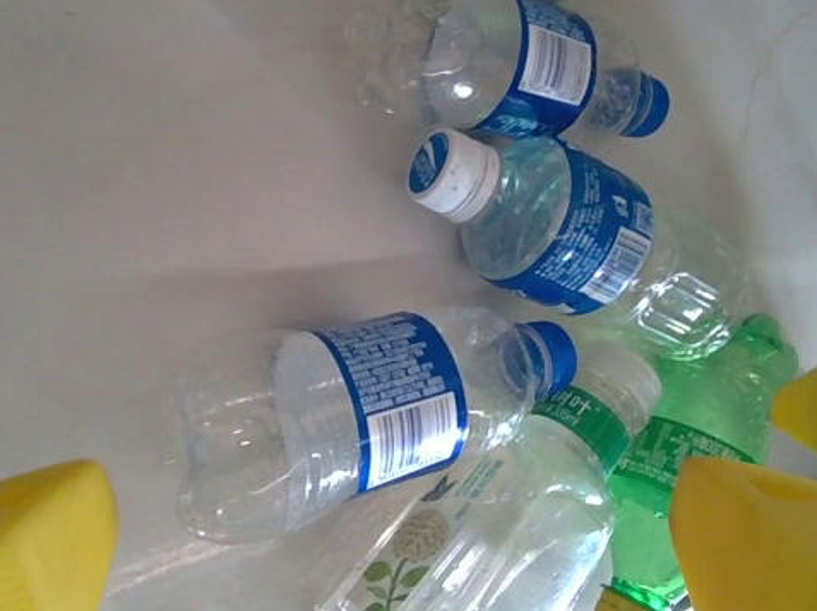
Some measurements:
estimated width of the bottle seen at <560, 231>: 2.2 inches
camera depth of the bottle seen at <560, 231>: 9.5 inches
